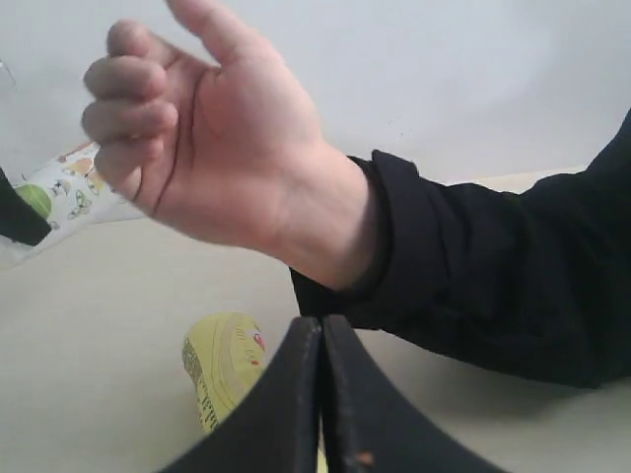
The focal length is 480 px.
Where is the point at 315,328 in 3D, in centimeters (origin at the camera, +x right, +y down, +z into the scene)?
(0.0, 2.5, 10.8)

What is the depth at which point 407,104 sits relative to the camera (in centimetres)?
64.5

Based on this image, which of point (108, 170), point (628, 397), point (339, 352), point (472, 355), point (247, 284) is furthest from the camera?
point (247, 284)

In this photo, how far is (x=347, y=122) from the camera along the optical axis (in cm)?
65.7

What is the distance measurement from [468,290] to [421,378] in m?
0.154

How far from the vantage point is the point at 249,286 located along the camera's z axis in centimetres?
53.3

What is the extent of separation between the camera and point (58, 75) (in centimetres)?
62.7

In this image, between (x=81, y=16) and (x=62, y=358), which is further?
(x=81, y=16)

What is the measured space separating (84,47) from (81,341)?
1.184 feet

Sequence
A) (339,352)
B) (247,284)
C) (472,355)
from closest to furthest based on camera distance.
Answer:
(339,352) → (472,355) → (247,284)

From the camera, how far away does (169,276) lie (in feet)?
1.881

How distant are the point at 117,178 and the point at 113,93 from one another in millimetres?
36

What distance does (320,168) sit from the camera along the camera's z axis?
0.728ft

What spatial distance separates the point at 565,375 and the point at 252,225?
21.2 centimetres

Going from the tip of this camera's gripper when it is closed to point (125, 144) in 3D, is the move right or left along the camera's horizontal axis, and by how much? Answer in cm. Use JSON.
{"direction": "left", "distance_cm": 8.2}

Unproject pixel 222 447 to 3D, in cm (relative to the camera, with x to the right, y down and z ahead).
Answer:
(-1.2, 3.1, 6.6)

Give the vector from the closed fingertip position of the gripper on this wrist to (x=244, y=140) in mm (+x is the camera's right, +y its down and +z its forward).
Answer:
(-32, -67, 92)

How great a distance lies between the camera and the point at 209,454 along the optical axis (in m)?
0.065

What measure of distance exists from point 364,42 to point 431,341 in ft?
1.446

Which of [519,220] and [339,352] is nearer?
[339,352]

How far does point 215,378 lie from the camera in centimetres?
32.3

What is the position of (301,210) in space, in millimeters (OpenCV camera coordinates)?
(-6, -3, 224)

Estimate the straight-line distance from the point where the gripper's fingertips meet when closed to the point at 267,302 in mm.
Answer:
390

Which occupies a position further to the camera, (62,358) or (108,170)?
(62,358)

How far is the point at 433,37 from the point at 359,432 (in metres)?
0.606

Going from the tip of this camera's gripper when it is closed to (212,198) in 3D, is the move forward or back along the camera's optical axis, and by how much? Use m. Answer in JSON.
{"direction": "forward", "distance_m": 0.095}

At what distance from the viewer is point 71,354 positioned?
1.533ft
